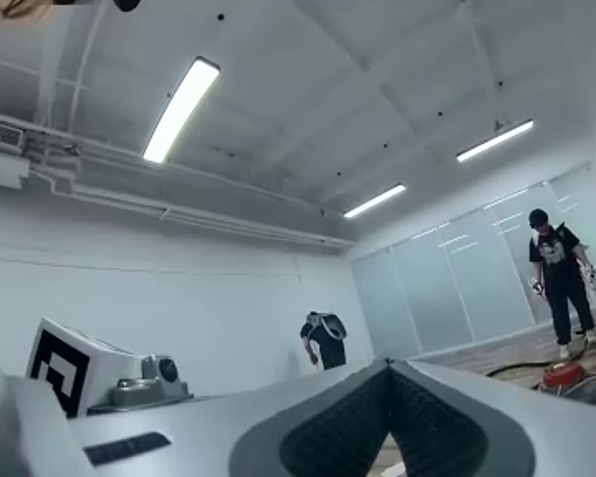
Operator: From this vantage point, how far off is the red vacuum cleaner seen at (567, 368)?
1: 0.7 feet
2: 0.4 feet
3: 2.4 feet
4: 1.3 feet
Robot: 3
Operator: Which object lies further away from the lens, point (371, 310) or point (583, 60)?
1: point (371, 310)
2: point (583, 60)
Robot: 1
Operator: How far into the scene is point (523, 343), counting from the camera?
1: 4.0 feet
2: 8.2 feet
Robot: 2
